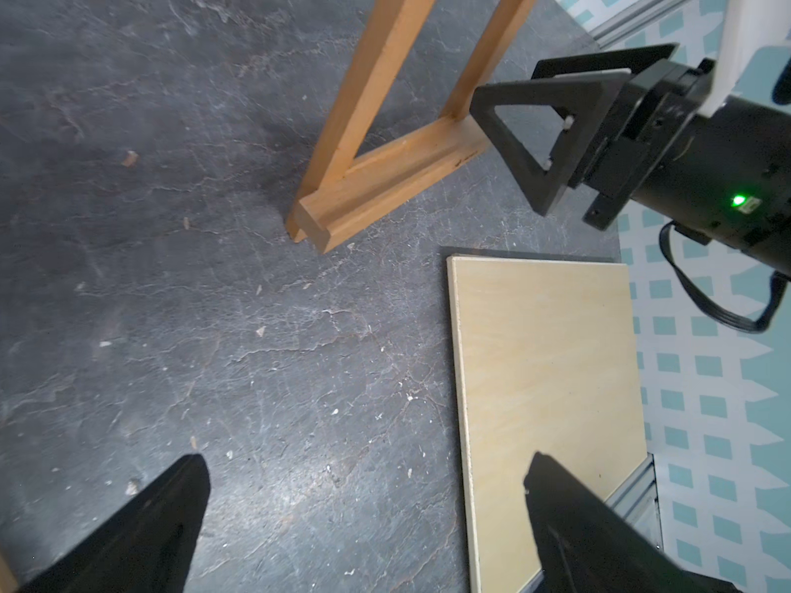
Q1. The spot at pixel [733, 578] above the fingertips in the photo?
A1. No

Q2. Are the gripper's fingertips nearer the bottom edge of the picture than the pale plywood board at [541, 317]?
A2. Yes

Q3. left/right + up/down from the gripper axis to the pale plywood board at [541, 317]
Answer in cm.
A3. Right: 20.7 cm, down: 11.5 cm

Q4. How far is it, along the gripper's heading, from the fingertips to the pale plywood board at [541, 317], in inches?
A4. ~10.5 in

